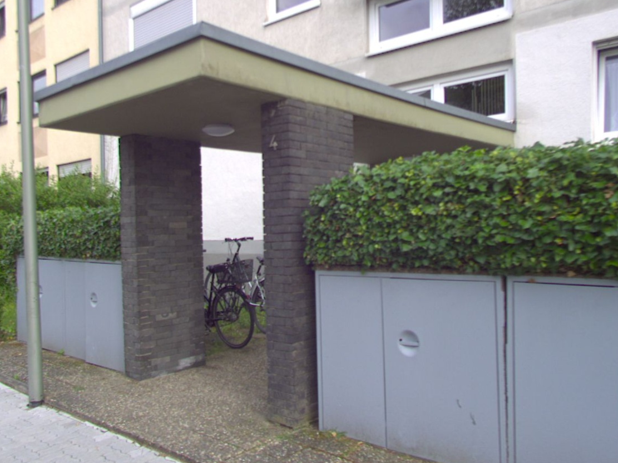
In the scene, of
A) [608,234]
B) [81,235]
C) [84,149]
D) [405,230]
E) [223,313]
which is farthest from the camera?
[84,149]

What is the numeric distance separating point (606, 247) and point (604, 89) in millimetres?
4859

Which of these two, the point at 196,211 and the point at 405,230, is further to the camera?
the point at 196,211

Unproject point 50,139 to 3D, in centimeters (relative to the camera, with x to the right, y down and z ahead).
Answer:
(-723, -250, 1533)

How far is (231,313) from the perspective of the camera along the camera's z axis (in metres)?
6.30

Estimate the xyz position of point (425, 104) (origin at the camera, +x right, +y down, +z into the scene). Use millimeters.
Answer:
(1084, -1152, 5222)

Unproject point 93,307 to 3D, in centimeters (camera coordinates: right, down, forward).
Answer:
(-226, 78, 575)

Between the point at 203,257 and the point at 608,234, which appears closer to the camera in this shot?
the point at 608,234

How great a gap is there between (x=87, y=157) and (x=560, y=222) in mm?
13275

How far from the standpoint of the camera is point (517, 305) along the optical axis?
114 inches

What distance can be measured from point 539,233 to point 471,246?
0.36m

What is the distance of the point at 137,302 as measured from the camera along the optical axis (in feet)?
16.4

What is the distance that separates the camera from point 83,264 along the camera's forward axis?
6.27 meters

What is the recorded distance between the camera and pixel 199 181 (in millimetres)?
5583

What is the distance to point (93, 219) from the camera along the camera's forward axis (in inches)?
233

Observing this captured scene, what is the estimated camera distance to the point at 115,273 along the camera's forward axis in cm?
546

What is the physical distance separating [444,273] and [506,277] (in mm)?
356

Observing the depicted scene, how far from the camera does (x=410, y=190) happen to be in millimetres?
3314

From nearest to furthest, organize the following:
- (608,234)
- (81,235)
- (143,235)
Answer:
(608,234), (143,235), (81,235)

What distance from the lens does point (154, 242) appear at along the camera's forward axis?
516cm

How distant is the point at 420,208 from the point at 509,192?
504 millimetres

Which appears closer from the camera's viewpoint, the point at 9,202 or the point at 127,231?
the point at 127,231

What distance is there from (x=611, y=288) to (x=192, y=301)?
3.85m
